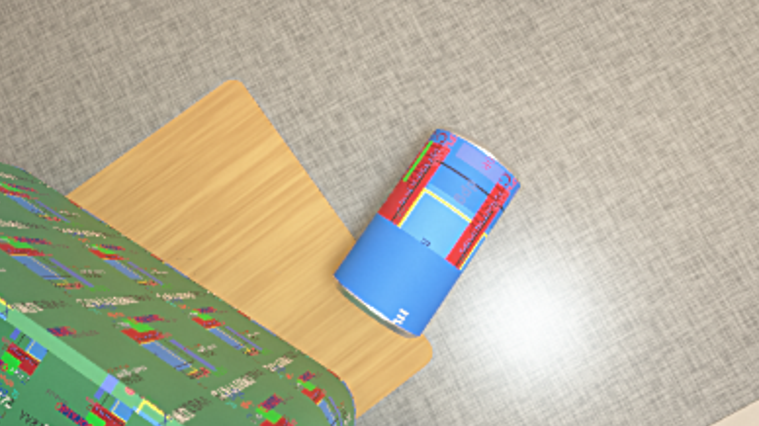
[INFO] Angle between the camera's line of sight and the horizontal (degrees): 81
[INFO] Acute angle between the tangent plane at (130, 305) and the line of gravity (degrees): 0
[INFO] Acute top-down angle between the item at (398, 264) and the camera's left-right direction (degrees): 55
